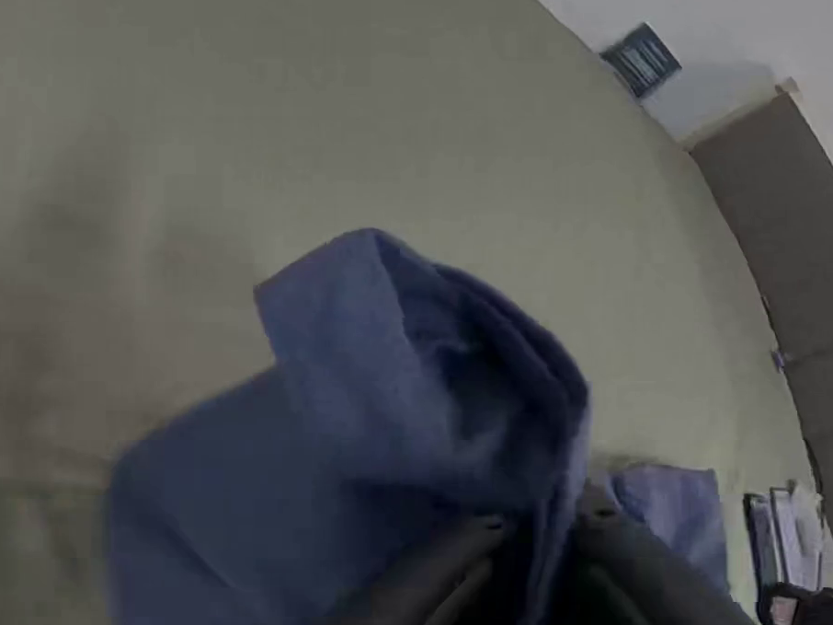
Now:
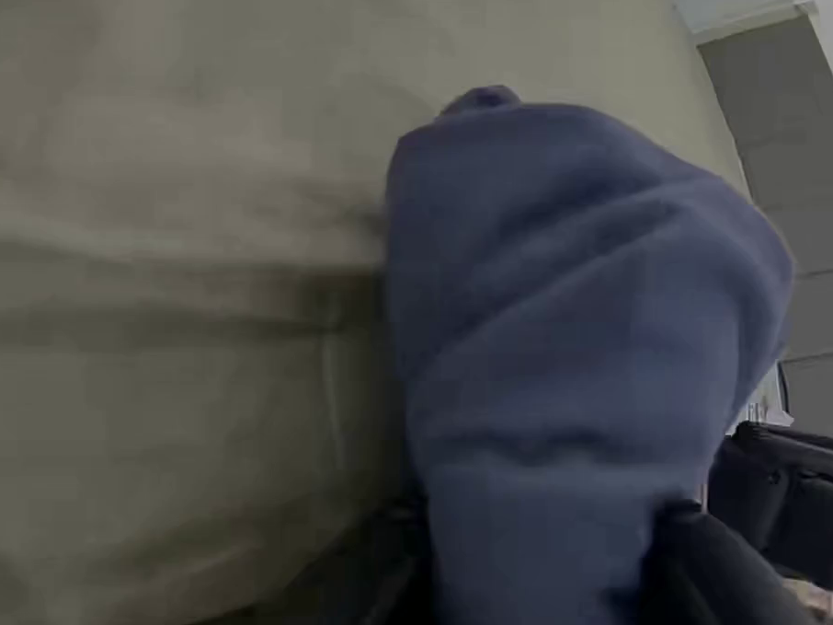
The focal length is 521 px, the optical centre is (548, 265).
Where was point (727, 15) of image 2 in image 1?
[713, 112]
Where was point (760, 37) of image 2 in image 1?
[751, 124]
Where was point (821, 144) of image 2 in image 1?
[821, 218]
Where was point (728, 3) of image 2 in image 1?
[711, 101]
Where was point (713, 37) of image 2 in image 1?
[705, 137]
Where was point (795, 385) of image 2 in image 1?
[831, 461]
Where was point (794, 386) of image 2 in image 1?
[830, 462]
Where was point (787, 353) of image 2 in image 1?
[818, 432]
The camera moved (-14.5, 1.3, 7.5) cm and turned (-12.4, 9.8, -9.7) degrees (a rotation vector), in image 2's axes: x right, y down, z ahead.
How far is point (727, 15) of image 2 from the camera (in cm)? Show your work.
Same point in image 1: (713, 112)
Lens distortion: too large to triangulate
Estimated depth ≈ 118.3 cm
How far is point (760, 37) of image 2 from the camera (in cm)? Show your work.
Same point in image 1: (751, 124)
Lens distortion: too large to triangulate
Estimated depth ≈ 111.2 cm
